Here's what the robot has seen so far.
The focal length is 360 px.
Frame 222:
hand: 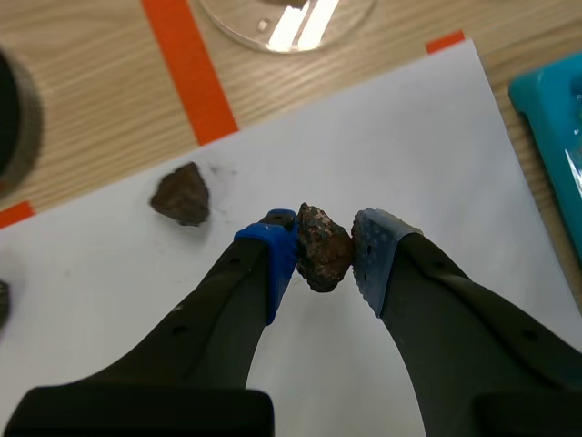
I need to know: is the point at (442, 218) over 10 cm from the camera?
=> yes
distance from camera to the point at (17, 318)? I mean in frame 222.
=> about 16.2 cm
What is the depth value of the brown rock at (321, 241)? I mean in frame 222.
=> about 14.0 cm
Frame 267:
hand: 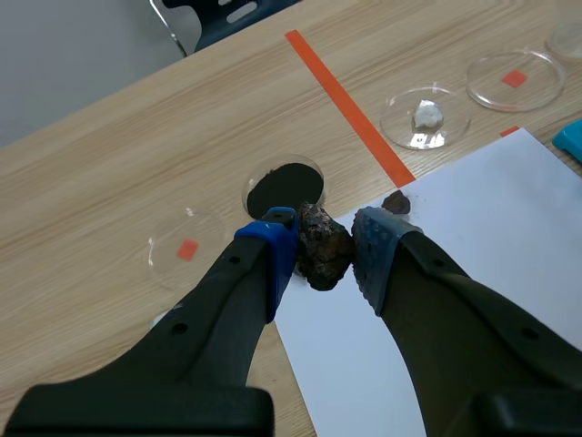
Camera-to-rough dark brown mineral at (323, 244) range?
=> about 14.1 cm
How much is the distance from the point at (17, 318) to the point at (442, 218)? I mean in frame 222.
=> about 20.2 cm
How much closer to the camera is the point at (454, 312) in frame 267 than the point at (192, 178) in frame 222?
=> 6.4 cm
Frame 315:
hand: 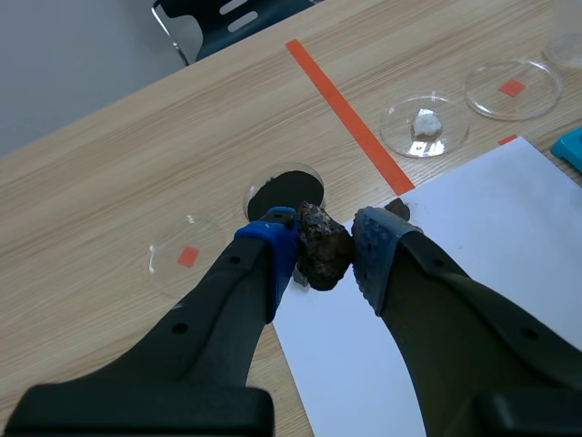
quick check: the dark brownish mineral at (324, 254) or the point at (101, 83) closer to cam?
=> the dark brownish mineral at (324, 254)
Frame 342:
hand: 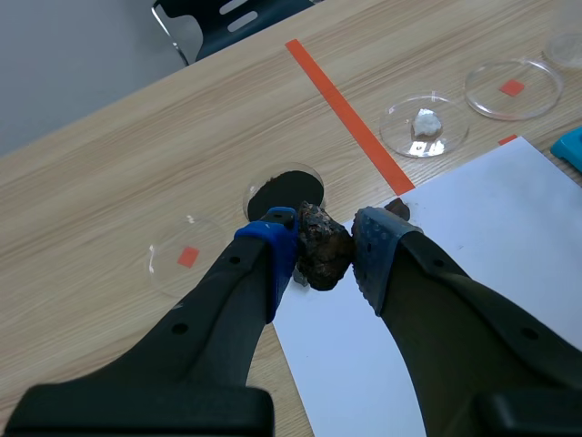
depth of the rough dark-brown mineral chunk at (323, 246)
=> about 14.2 cm
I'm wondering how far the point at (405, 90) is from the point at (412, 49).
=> about 7.6 cm
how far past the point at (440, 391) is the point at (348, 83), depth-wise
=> about 36.1 cm
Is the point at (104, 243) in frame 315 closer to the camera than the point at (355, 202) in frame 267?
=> no
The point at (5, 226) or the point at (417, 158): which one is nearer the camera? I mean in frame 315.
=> the point at (417, 158)
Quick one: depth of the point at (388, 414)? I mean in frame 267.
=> about 25.5 cm
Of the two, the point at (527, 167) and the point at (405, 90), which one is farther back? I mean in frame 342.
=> the point at (405, 90)
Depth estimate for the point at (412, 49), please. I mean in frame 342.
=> about 45.7 cm
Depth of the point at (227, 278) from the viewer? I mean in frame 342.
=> about 9.3 cm
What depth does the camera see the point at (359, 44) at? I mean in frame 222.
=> about 16.8 cm
